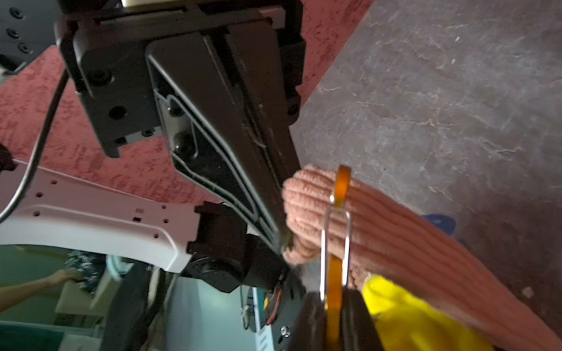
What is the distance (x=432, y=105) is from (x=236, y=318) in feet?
1.444

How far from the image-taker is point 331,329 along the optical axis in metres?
0.088

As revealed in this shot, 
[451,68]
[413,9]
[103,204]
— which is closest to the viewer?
[451,68]

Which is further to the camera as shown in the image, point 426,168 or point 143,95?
point 426,168

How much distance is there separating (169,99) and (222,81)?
2.2 centimetres

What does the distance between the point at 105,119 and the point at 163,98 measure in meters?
0.032

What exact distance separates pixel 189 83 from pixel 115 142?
0.064 metres

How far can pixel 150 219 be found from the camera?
408 mm

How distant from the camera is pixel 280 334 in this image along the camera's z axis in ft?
1.512

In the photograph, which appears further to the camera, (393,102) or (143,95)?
(393,102)

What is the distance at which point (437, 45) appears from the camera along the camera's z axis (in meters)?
0.374

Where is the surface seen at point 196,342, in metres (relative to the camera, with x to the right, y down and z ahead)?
(-0.150, 0.281, 0.691)

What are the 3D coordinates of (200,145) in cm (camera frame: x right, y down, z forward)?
(-3.4, -1.3, 14.9)

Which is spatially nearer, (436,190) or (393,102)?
(436,190)

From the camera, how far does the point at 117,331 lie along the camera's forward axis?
0.846 metres

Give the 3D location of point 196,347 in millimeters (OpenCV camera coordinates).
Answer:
(-147, 286, 685)

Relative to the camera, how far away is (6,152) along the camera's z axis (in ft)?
1.252

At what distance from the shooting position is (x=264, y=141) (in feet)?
0.392

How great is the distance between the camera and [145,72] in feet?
0.428

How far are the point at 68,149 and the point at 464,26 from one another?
716 mm

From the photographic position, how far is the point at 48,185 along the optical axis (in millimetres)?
383

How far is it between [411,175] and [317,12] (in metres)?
0.387

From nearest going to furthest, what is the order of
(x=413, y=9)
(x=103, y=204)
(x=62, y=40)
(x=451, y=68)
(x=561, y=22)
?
(x=62, y=40)
(x=561, y=22)
(x=451, y=68)
(x=103, y=204)
(x=413, y=9)
